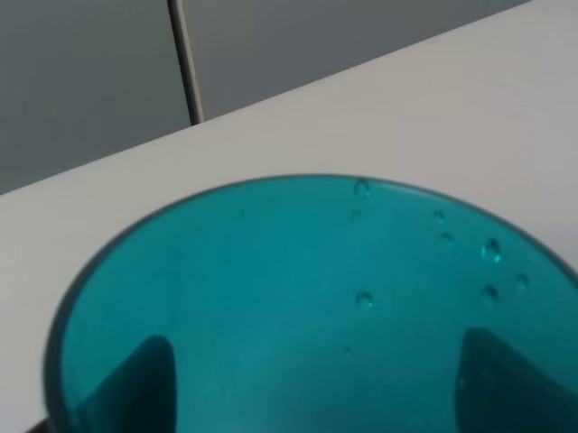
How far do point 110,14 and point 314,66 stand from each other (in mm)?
162

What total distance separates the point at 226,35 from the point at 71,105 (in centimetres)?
11.3

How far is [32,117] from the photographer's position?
0.34 metres

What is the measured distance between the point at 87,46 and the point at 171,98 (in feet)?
0.23

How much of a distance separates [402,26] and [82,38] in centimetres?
24.8

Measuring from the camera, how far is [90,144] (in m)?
0.37

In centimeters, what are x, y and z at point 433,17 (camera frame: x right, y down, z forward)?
(11.9, -16.1, 45.4)

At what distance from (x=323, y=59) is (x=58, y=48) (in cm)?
19.6

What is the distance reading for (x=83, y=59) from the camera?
34.0cm

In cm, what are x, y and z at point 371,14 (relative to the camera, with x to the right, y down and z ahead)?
(6.5, -15.3, 42.6)

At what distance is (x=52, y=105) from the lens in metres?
0.34

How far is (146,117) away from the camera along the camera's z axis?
15.30 inches

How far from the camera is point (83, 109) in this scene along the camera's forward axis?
35.8 cm

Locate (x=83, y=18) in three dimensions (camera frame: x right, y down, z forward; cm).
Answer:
(-11.9, -11.4, 32.5)

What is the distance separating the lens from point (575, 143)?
242 millimetres

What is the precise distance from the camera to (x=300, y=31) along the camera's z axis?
1.333 ft

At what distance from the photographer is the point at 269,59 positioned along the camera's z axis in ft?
1.34

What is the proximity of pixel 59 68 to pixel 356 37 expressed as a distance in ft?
0.73
